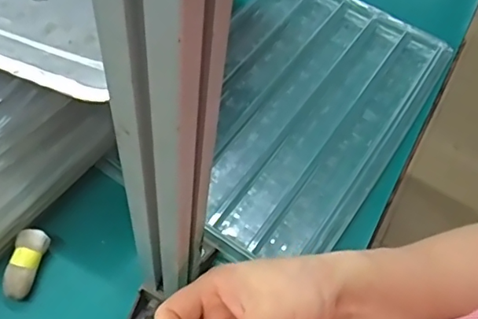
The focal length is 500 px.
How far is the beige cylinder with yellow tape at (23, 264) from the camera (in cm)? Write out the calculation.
Endpoints: (38, 229), (9, 298)
True span ≈ 5.7 cm
Span in the image = √((38 − 9)² + (298 − 229)²) = 75 px
Depth = focal length × true span / span in the image = 500 × 5.7 / 75 = 38.0 cm
